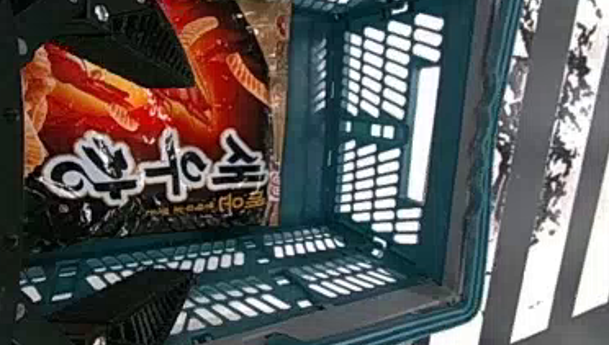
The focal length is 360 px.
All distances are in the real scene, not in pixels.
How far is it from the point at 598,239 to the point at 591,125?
881 millimetres

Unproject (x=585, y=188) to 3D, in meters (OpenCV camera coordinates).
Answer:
(1.757, 0.102, 2.120)

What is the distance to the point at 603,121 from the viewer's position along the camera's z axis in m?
2.081

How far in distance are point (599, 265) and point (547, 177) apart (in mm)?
1153

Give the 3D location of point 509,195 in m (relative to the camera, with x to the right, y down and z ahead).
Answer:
(1.047, 0.117, 1.752)

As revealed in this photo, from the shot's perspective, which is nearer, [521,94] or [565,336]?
[521,94]

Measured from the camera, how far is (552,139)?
6.068 feet

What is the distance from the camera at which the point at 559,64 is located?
5.749 feet

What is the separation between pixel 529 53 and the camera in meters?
1.624

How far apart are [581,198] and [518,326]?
89.4 cm

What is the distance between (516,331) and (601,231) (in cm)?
101.6

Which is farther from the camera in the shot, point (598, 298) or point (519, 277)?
point (598, 298)

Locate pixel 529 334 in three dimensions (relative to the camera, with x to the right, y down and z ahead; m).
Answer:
(1.405, 1.013, 2.117)

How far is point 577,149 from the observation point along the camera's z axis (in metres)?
1.992

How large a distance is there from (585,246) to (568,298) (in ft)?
1.225

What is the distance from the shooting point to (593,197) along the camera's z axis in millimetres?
2196

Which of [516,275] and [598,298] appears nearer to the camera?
[516,275]

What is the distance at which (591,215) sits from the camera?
2232mm

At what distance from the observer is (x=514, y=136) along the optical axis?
5.529 ft

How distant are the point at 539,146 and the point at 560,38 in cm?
54.8

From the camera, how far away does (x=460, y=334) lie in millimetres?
1764
